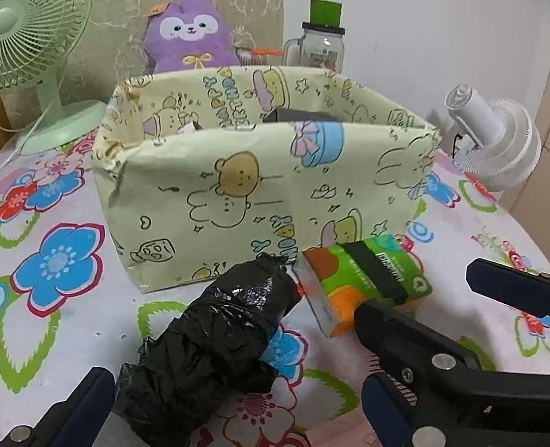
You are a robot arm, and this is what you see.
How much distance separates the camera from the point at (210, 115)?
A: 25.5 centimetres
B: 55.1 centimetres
A
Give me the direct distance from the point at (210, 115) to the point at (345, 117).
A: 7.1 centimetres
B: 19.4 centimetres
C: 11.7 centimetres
C
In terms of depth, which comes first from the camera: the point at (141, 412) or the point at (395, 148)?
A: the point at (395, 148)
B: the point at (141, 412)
B
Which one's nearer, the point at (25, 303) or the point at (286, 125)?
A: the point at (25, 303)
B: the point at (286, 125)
B
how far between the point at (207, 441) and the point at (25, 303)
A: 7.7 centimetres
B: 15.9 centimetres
B
